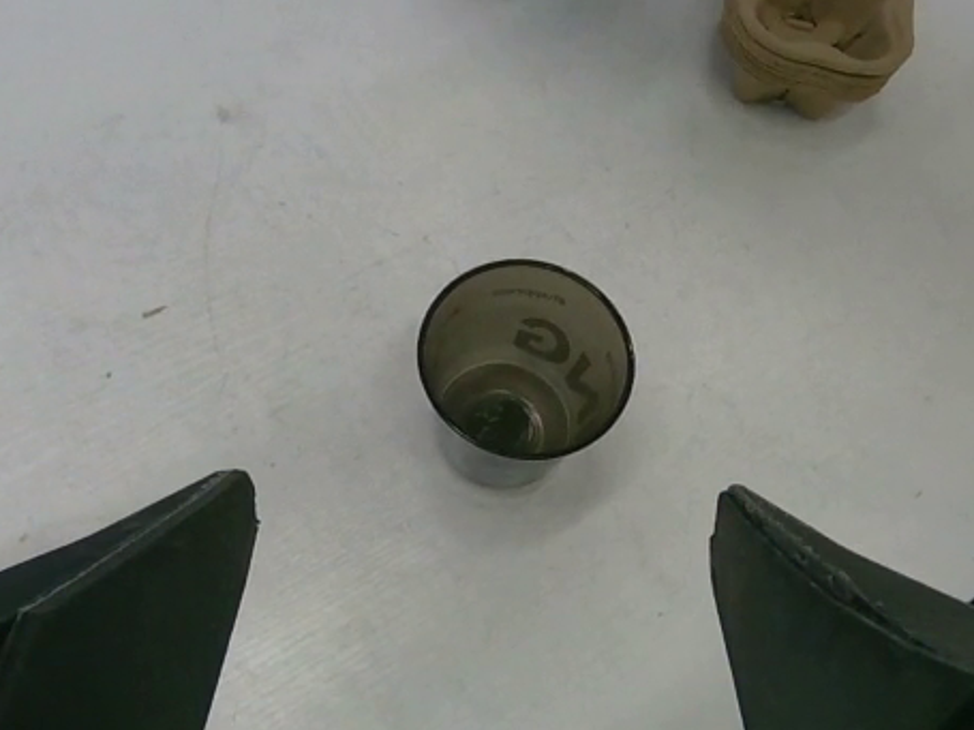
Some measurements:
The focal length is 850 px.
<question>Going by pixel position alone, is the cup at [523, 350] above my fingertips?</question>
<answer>yes</answer>
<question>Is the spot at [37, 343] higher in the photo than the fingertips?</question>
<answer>yes</answer>
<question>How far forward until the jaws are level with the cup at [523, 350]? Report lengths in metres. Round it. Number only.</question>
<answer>0.20</answer>
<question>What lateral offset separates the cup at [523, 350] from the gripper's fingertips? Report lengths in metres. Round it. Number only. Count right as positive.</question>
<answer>0.01</answer>
